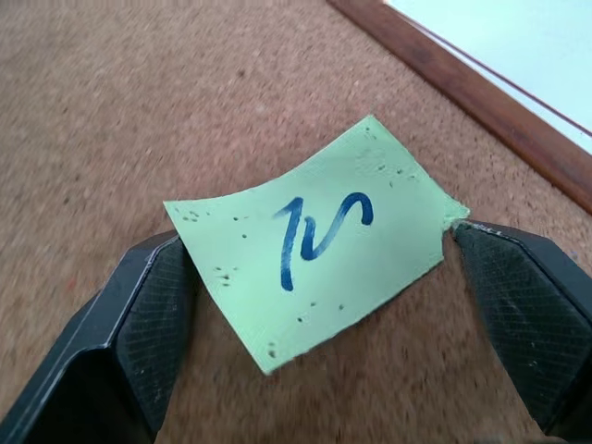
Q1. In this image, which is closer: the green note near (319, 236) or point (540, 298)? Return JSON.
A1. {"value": "point (540, 298)"}

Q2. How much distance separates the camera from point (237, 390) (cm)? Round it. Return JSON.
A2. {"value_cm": 8}

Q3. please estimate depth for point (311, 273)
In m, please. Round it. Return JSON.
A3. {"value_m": 0.10}

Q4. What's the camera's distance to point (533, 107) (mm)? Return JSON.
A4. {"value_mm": 140}

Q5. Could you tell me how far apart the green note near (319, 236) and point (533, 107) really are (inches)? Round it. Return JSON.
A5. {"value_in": 4}

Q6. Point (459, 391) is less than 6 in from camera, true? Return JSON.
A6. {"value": true}

